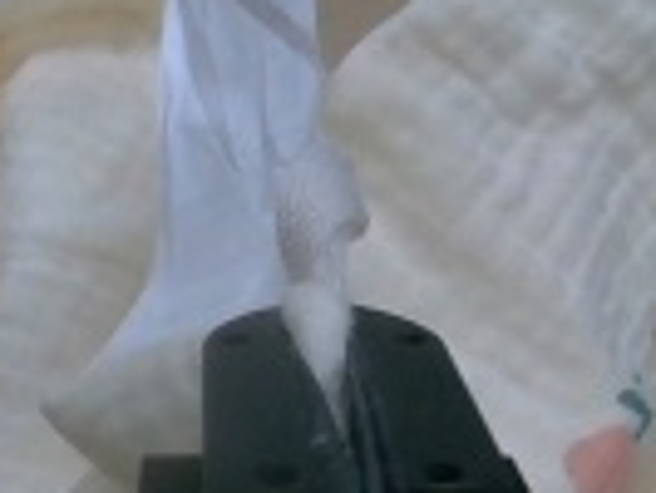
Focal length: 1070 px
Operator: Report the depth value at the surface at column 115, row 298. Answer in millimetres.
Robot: 182 millimetres.
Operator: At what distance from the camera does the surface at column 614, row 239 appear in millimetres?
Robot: 183 millimetres.
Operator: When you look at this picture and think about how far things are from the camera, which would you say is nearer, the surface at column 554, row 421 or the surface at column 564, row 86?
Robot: The surface at column 554, row 421.
